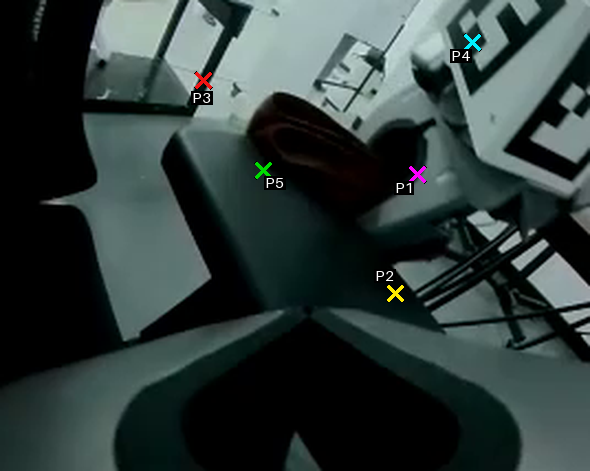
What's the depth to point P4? 10.8 centimeters
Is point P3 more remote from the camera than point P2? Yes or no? yes
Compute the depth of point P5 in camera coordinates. 17.9 centimeters
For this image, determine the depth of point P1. 16.9 centimeters
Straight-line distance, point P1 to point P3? 130.2 centimeters
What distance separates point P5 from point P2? 9.5 centimeters
